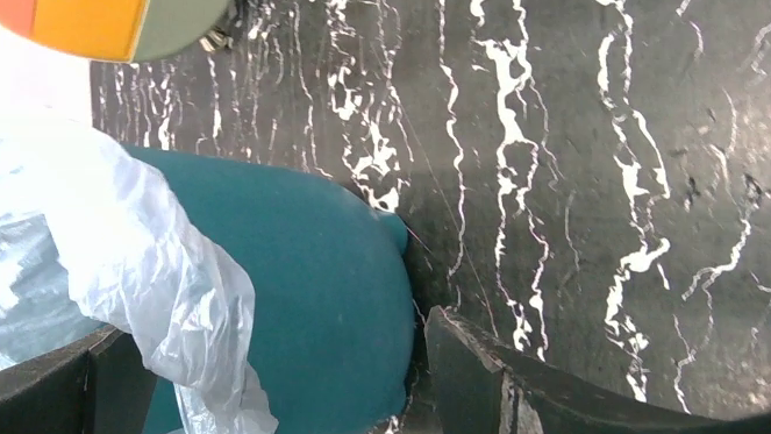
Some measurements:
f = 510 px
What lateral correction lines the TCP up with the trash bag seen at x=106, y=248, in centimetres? left 5.1
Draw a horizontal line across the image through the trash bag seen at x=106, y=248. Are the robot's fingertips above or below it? below
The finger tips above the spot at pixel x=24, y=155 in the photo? no
